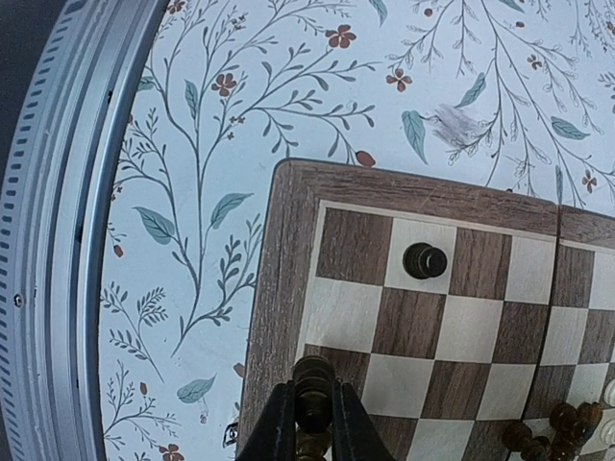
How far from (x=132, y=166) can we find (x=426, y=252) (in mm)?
174

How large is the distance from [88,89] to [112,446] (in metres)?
0.261

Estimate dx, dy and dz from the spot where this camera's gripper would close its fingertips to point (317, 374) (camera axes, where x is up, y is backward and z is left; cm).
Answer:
(0.2, -1.3, -0.2)

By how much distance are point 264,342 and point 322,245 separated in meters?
0.051

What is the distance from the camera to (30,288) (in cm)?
18.2

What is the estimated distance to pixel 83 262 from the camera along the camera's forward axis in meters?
0.180

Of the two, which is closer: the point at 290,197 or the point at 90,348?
the point at 290,197

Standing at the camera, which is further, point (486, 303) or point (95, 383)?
point (95, 383)

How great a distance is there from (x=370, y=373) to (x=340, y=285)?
0.140ft

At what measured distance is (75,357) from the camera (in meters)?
0.176

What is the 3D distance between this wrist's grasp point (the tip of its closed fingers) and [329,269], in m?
0.060

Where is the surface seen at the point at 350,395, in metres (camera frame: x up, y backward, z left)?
(-0.046, -0.082, -0.011)

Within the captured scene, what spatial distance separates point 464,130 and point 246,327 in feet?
0.534

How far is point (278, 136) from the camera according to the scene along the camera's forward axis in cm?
17.5

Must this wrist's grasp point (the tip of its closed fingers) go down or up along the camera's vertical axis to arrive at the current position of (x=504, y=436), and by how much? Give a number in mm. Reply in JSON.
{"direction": "down", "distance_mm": 54}

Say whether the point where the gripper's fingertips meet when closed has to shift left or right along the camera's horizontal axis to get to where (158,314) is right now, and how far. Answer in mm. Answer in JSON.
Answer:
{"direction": "left", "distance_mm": 89}

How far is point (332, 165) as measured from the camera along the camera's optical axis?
0.145 m

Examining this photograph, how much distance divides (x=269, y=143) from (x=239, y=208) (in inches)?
1.55

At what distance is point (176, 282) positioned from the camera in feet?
0.568

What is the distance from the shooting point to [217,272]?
0.171 m

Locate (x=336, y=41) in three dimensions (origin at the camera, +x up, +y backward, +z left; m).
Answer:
(0.114, -0.178, -0.017)

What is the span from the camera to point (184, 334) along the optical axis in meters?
0.170

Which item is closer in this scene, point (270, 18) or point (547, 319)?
point (547, 319)

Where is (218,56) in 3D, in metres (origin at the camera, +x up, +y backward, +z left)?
(0.110, -0.184, 0.058)

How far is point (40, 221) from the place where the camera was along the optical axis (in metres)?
0.186
